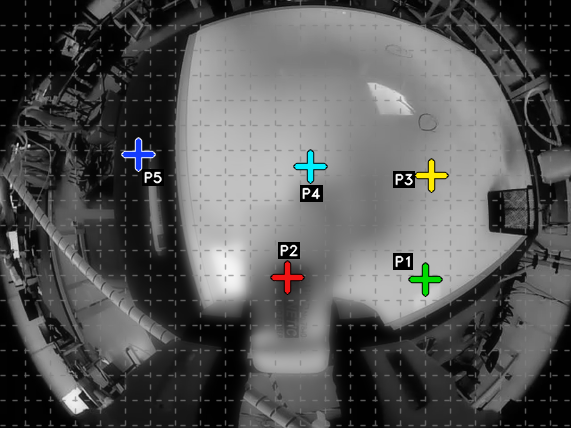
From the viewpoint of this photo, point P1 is 7.6 inches away.
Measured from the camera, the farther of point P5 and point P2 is point P5.
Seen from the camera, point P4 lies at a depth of 7.6 inches.
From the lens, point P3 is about 7.5 inches away.
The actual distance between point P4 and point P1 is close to 8.2 inches.
